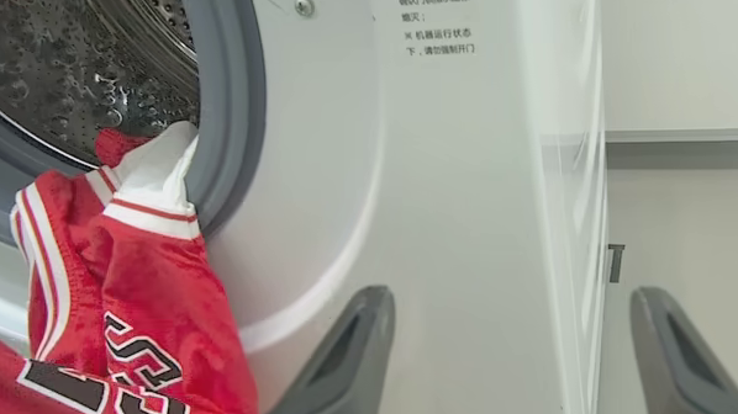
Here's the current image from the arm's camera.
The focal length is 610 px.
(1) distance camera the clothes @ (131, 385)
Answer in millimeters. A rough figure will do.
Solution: 346mm
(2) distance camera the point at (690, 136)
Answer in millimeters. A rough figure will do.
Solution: 794mm
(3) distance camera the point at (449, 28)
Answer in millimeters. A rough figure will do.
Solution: 243mm
